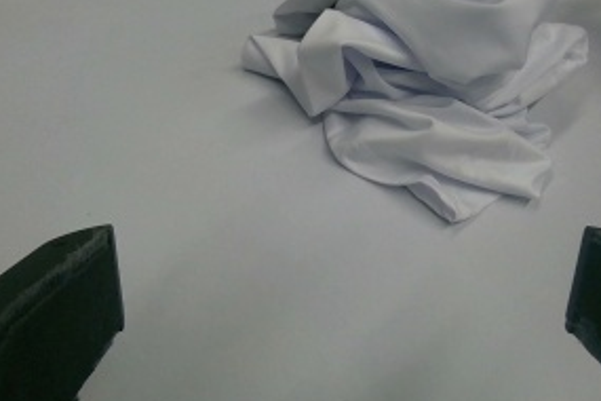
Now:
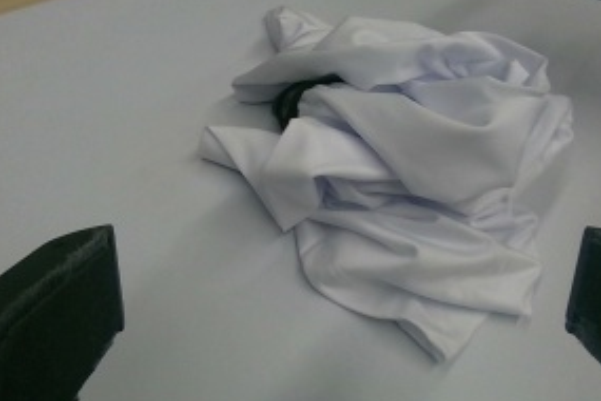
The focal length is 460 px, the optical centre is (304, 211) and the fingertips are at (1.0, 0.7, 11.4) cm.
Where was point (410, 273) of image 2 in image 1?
[426, 145]
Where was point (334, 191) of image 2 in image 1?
[361, 79]
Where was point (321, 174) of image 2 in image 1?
[348, 44]
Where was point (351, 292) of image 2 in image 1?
[372, 167]
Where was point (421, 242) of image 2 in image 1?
[436, 118]
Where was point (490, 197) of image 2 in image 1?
[504, 94]
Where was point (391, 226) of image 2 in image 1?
[409, 107]
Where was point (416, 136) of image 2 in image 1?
[434, 16]
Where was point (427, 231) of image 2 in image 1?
[443, 114]
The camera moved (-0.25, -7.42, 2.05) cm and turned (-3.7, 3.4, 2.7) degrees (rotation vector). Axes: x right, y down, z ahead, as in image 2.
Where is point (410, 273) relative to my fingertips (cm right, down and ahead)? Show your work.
Match in image 1: (426, 145)
Lens distortion: small
Without the rotation = (426, 145) rotated by (3.7, -3.4, -2.7) degrees = (395, 110)
Disparity in y = 110 − 273 = -163 px
Pixels from centre = 110 − 211 = -101 px
Depth = (focal length × move down − pixels from centre × move ahead) ÷ disparity = (460 × (-7.42) − (-101) × 2.05) ÷ (-163) = (-3413.2 − (-207.05)) ÷ (-163) = -3206.15 ÷ (-163) = 19.7 cm
Right of the camera = (x − centre x) × depth ÷ focal length = (410 − 304) × 19.7 ÷ 460 = 4.5 cm
Down from the camera = (y − centre y) × depth ÷ focal length = (273 − 211) × 19.7 ÷ 460 = 2.7 cm
From the fingertips = (right, down, depth) − fingertips = (4.5, 2.7, 19.7) − (1.0, 0.7, 11.4) = (3.5, 2.0, 8.3) cm
Between the fingers? no
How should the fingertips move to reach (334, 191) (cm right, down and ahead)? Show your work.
Match in image 1: (361, 79)
Lens distortion: small
Without the rotation = (361, 79) rotated by (3.7, -3.4, -2.7) degrees = (327, 45)
Disparity in y = 45 − 191 = -146 px
Pixels from centre = 45 − 211 = -166 px
Depth = (focal length × move down − pixels from centre × move ahead) ÷ disparity = (460 × (-7.42) − (-166) × 2.05) ÷ (-146) = (-3413.2 − (-340.3)) ÷ (-146) = -3072.9 ÷ (-146) = 21.0 cm
Right of the camera = (x − centre x) × depth ÷ focal length = (334 − 304) × 21.0 ÷ 460 = 1.4 cm
Down from the camera = (y − centre y) × depth ÷ focal length = (191 − 211) × 21.0 ÷ 460 = -0.9 cm
From the fingertips = (right, down, depth) − fingertips = (1.4, -0.9, 21.0) − (1.0, 0.7, 11.4) = (0.4, -1.6, 9.6) cm
Between the fingers? no
